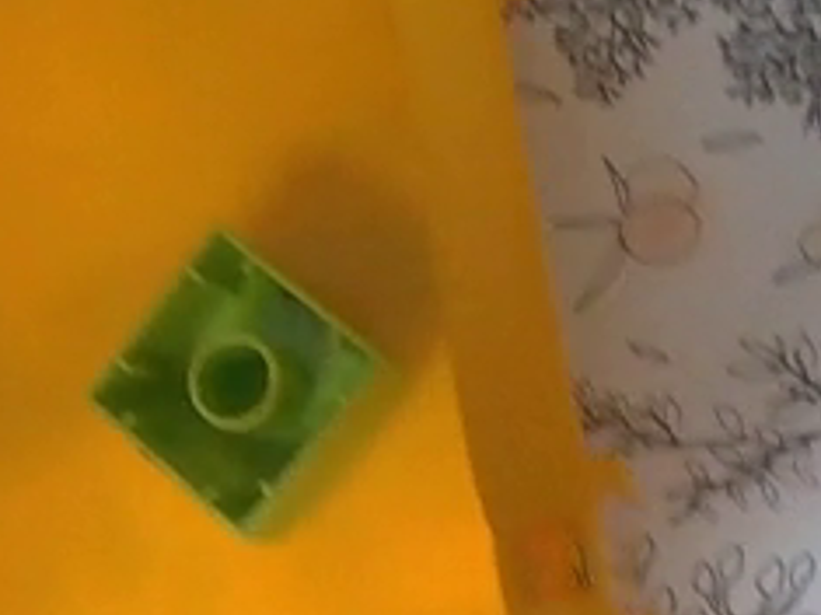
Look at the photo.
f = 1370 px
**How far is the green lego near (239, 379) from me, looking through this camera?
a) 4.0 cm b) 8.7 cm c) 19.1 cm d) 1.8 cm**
c)

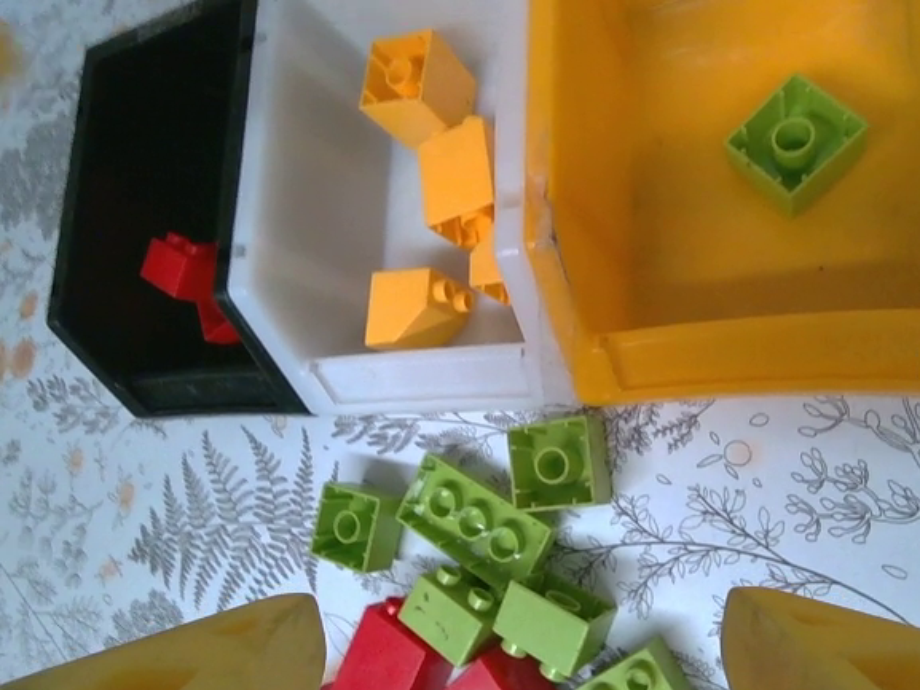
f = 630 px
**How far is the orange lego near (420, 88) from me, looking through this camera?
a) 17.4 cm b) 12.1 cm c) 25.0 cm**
c)

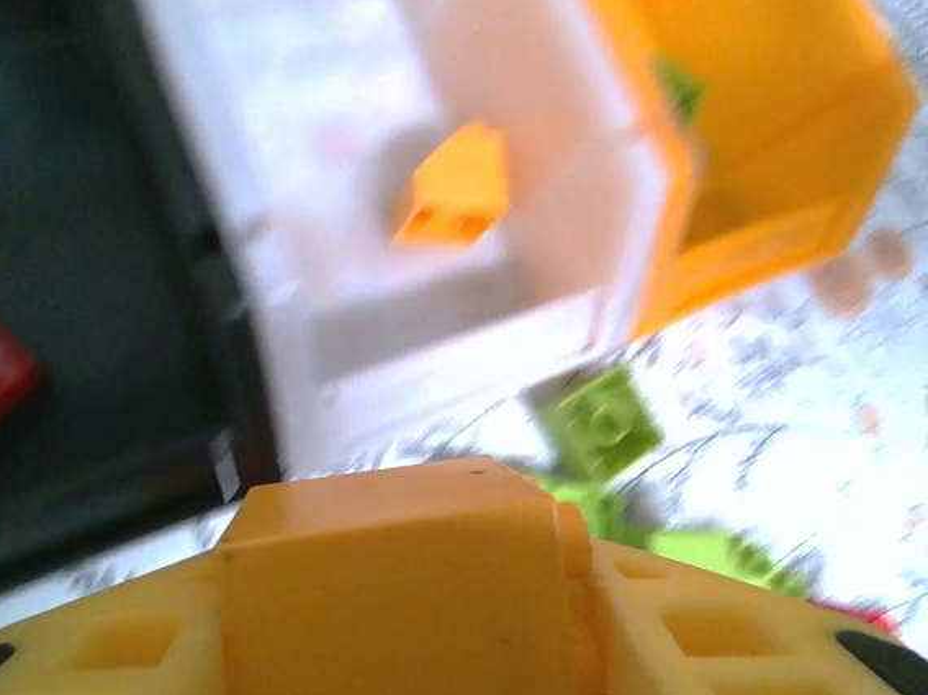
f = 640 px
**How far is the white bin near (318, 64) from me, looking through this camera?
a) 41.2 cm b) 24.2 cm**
b)

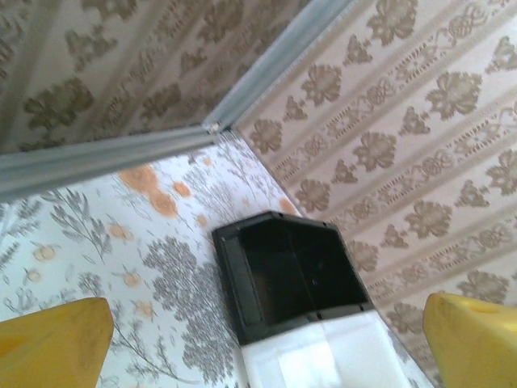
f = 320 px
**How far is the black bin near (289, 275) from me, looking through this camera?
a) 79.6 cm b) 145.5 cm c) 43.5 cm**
c)

